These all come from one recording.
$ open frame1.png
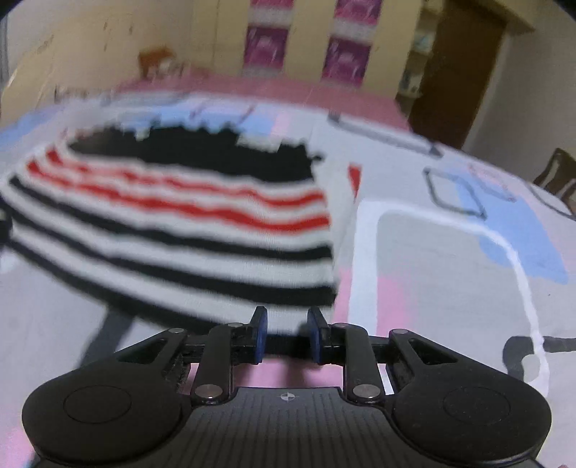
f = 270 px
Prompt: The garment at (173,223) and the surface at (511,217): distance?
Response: 21 inches

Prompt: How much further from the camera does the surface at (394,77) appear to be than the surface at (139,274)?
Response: 73 inches

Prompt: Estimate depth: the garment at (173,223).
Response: 9 inches

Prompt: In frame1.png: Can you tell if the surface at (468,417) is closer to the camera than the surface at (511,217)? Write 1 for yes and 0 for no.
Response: 1

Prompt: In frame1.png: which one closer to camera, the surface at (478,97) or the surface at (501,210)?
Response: the surface at (501,210)

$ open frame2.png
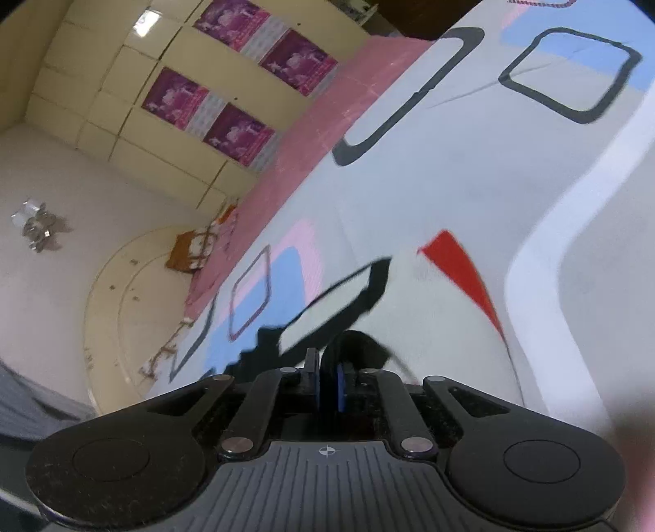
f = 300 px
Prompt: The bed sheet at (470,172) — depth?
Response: 7 inches

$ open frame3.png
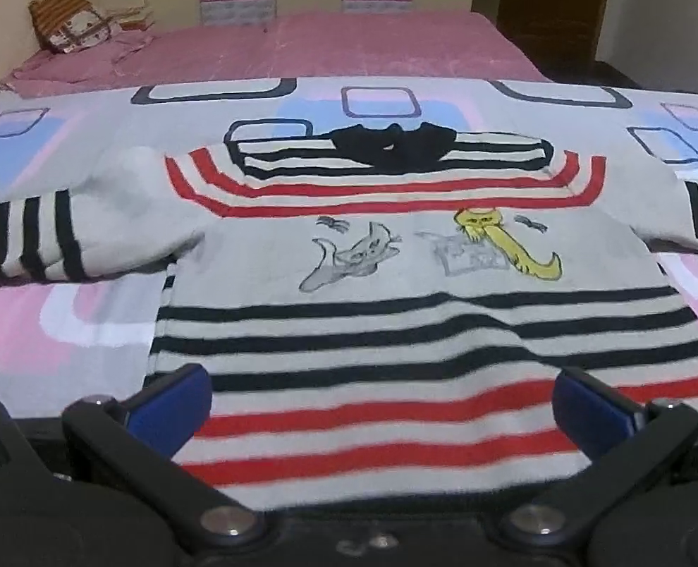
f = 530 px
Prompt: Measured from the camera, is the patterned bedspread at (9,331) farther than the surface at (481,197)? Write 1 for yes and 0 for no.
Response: 0

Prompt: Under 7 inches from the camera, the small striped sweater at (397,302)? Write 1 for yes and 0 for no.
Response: 0

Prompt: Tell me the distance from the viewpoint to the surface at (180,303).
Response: 16 inches

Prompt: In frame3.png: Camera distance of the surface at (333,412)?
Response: 13 inches

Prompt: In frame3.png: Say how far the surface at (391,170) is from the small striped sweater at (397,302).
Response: 8 inches

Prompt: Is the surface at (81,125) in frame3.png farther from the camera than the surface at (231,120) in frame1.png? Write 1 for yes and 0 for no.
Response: 1

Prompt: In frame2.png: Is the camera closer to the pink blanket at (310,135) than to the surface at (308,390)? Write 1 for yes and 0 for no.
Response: 0

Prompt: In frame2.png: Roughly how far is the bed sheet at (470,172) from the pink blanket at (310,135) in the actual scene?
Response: 51 inches

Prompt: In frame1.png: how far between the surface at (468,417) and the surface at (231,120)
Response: 19 inches

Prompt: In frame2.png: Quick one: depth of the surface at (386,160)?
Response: 11 inches

